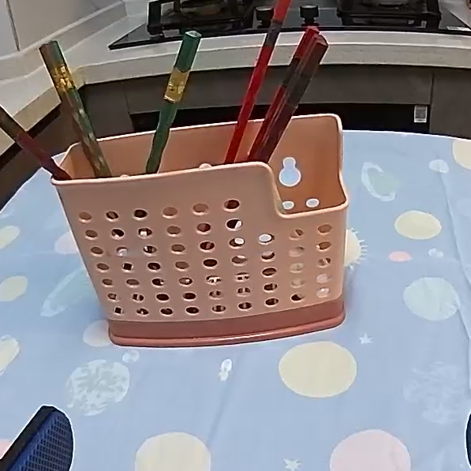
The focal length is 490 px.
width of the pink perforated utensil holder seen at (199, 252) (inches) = 7.0
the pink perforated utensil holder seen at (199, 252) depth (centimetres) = 31.3
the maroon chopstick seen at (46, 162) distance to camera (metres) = 0.275
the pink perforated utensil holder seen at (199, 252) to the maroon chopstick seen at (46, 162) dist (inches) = 4.5
